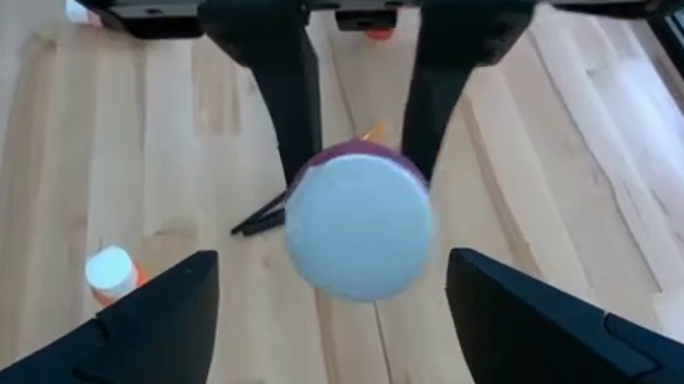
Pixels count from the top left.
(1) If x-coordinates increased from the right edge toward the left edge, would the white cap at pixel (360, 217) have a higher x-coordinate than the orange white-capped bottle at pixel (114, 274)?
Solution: No
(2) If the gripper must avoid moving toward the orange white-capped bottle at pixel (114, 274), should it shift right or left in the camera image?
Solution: Right
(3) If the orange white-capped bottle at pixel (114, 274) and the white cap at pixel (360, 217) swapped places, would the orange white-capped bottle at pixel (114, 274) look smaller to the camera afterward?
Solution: No
